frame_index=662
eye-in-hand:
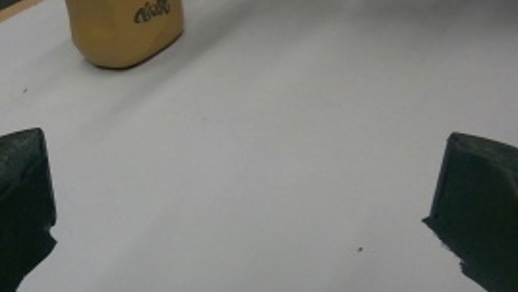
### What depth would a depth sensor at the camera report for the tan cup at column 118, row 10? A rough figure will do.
Its depth is about 27 cm.

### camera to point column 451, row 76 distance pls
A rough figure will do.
25 cm from the camera.

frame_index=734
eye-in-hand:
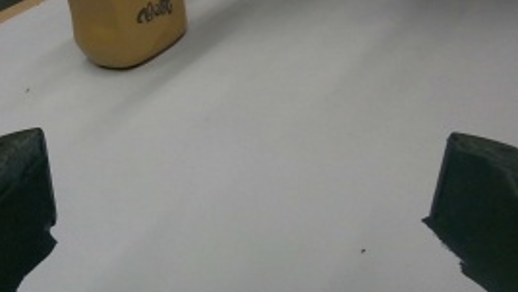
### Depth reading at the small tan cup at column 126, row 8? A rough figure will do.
I'd say 27 cm.

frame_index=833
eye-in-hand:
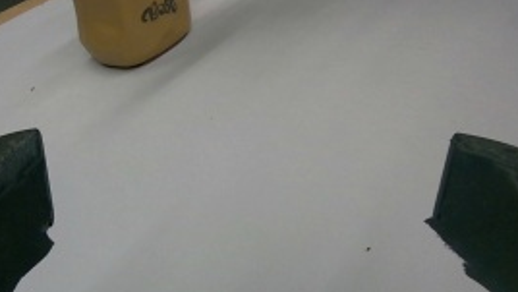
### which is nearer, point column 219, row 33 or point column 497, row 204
Pretty sure it's point column 497, row 204.

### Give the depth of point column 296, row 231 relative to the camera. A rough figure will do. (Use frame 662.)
Roughly 18 cm.

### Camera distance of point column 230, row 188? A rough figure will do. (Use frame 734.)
Maybe 20 cm.

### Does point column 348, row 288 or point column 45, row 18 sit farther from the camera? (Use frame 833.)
Point column 45, row 18, by depth.

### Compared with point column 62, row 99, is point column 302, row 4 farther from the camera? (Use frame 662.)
yes

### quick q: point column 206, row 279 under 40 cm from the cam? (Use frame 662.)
yes

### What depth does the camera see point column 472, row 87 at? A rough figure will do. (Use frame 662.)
Around 24 cm.

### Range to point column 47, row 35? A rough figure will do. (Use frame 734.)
It's roughly 36 cm from the lens.

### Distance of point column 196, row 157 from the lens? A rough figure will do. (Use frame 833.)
Depth: 22 cm.

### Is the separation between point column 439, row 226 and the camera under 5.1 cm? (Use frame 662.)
no

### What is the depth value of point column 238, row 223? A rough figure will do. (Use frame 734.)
It's about 18 cm away.

